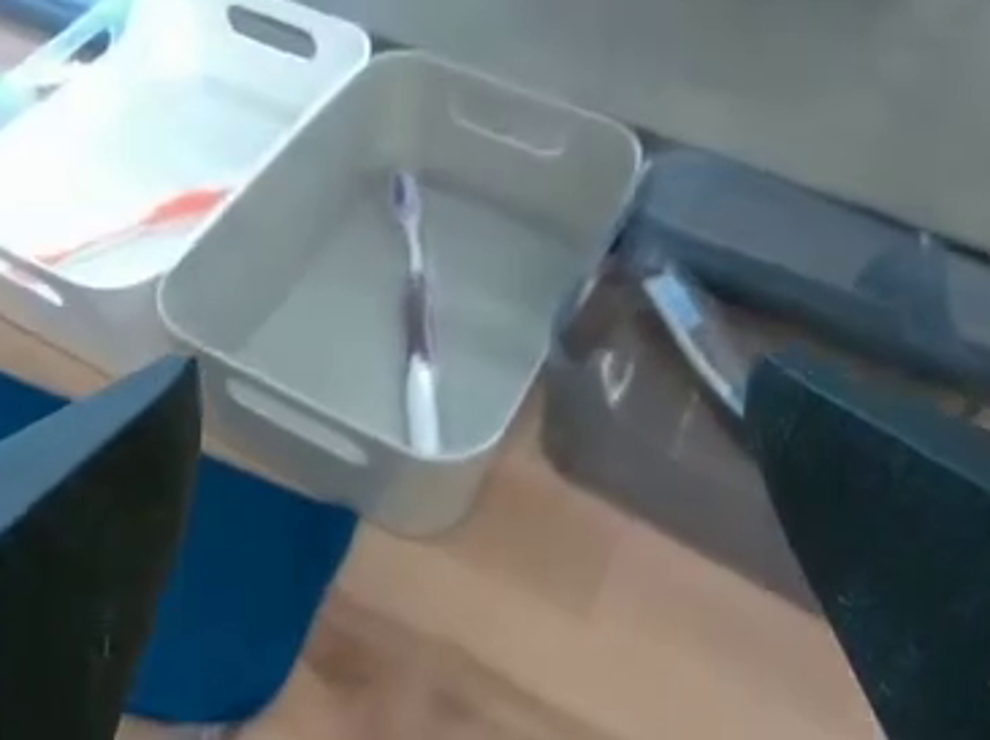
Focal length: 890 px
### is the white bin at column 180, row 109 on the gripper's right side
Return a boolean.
False

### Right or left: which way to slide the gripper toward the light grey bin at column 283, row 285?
I'd say left.

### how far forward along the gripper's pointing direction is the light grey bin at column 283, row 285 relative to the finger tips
Around 29.0 centimetres to go.

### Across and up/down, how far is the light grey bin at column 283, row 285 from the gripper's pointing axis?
Move the gripper 7.3 centimetres left and 10.8 centimetres down.

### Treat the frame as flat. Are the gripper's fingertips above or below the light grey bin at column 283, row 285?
The gripper's fingertips appear below the light grey bin at column 283, row 285 in the frame.

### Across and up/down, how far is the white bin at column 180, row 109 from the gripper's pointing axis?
The sideways and vertical offset from the gripper's axis to the white bin at column 180, row 109 is 14.4 centimetres left and 4.7 centimetres down.

